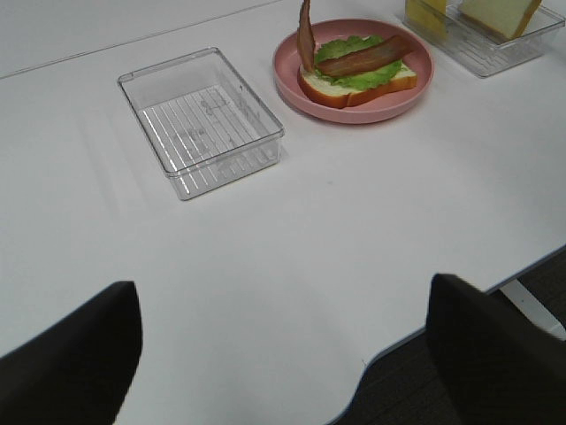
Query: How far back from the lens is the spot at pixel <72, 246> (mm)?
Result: That's 431 mm.
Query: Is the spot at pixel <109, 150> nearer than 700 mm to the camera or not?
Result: Yes
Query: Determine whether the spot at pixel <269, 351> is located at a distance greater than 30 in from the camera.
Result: No
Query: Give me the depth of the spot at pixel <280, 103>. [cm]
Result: The depth is 56.9 cm.
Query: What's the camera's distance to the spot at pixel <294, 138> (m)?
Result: That's 0.525 m.
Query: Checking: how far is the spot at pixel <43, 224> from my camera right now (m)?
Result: Approximately 0.450 m.
